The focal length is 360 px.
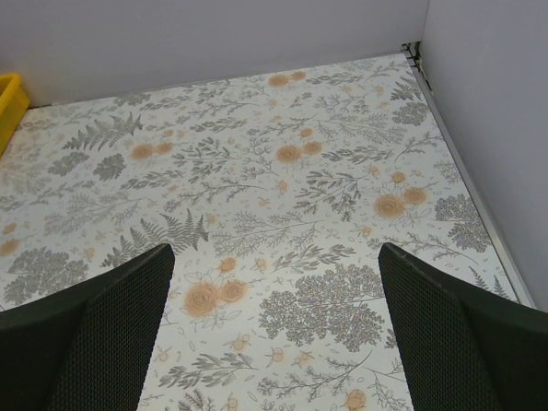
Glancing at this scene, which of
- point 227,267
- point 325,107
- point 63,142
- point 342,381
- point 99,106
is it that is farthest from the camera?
point 99,106

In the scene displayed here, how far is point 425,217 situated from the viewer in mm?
479

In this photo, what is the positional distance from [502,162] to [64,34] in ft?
2.55

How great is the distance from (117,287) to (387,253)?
96 mm

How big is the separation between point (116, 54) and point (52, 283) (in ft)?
1.51

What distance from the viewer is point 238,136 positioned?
627mm

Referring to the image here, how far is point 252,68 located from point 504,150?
0.50 metres

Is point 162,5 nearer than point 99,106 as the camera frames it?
Yes

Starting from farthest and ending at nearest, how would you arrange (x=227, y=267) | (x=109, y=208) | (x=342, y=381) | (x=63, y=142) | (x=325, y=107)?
(x=63, y=142)
(x=325, y=107)
(x=109, y=208)
(x=227, y=267)
(x=342, y=381)

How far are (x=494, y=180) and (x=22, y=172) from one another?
771 millimetres

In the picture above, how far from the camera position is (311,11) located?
662 millimetres

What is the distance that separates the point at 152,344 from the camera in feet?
0.41

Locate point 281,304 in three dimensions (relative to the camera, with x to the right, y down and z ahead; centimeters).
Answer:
(0.9, 12.0, 43.8)

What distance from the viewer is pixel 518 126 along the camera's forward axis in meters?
0.42

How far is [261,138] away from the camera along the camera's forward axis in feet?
2.02

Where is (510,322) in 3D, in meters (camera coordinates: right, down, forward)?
(0.046, 0.023, 0.069)

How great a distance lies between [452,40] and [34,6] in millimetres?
722

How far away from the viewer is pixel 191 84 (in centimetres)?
74.7

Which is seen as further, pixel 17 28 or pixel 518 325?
pixel 17 28

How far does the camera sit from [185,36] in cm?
69.1

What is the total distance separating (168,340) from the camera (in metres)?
0.43

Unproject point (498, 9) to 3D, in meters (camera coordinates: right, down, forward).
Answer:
(0.277, -0.241, 0.437)
